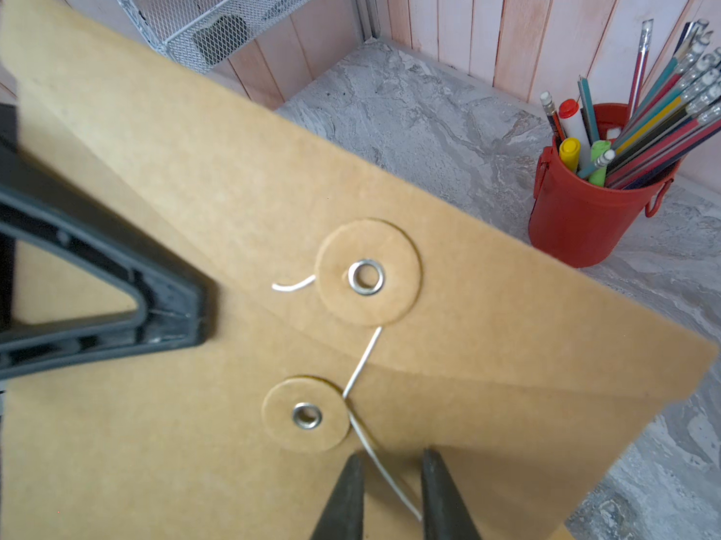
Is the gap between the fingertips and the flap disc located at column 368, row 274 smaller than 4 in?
yes
